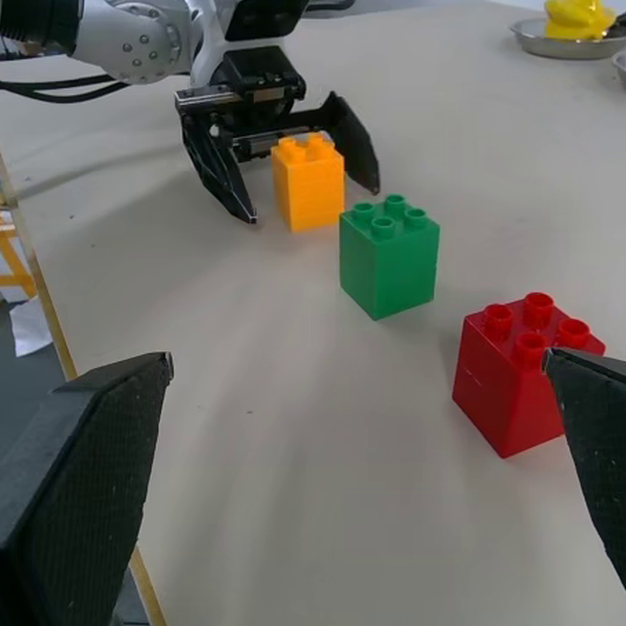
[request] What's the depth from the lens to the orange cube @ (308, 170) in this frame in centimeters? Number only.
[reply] 28.7
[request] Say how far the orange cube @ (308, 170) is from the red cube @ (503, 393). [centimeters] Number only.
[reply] 16.9
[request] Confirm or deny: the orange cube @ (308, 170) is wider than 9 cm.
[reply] Nope.
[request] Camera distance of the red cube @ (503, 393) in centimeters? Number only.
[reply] 17.0
